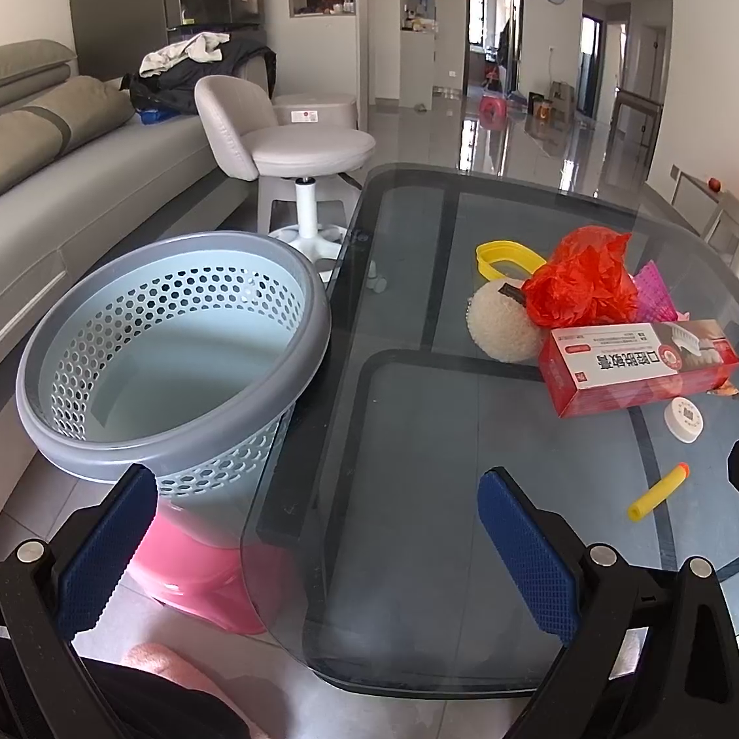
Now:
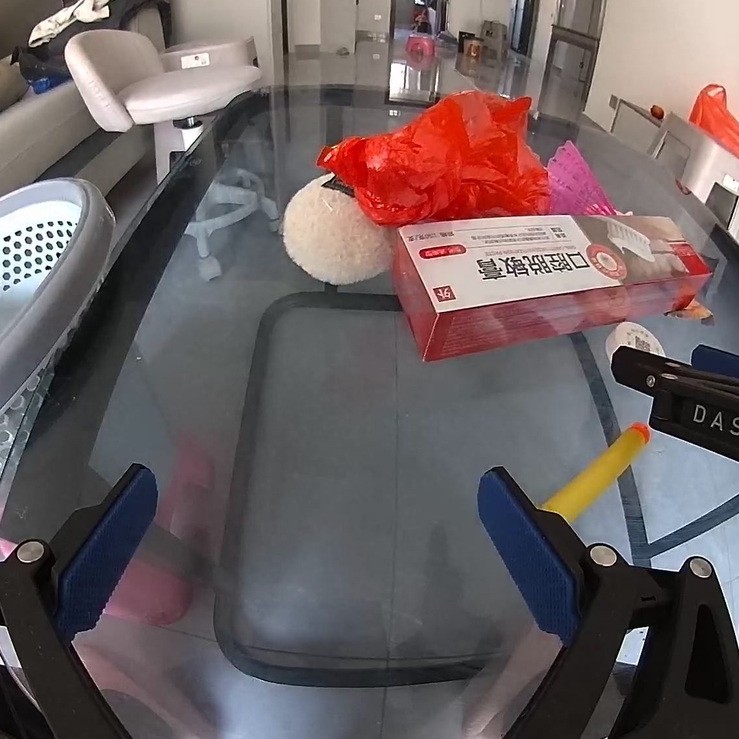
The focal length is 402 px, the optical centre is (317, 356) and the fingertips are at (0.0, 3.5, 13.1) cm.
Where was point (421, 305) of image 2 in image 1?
[564, 382]
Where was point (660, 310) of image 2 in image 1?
[702, 389]
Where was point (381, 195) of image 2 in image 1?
[558, 314]
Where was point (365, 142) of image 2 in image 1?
[551, 281]
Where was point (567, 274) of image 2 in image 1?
[646, 366]
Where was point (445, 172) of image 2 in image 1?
[586, 296]
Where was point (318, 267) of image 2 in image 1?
[495, 350]
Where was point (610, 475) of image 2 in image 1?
[647, 509]
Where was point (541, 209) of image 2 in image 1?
[632, 318]
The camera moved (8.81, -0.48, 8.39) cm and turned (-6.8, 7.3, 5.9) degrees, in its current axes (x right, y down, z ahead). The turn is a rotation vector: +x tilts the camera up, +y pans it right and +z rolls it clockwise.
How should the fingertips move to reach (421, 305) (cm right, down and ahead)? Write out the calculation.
Match in image 1: (564, 382)
Lens distortion: too large to triangulate
Depth ≈ 16.1 cm
Right of the camera = (x - centre x) * depth / focal length = (421 - 317) * 16.1 / 402 = 4.2 cm
Down from the camera = (y - centre y) * depth / focal length = (305 - 356) * 16.1 / 402 = -2.0 cm
From the fingertips = (right, down, depth) - fingertips = (4.2, -2.0, 16.1) - (0.0, 3.5, 13.1) = (4.2, -5.5, 3.0) cm
Between the fingers? no
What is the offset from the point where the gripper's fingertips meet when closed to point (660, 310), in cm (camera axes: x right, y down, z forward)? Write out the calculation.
Match in image 1: (702, 389)
Lens distortion: too large to triangulate
Depth ≈ 17.6 cm
Right of the camera ≈ 20.9 cm
Down from the camera ≈ -2.8 cm
From the fingertips = (right, down, depth) - fingertips = (20.9, -2.8, 17.6) - (0.0, 3.5, 13.1) = (20.9, -6.3, 4.5) cm
Between the fingers? no
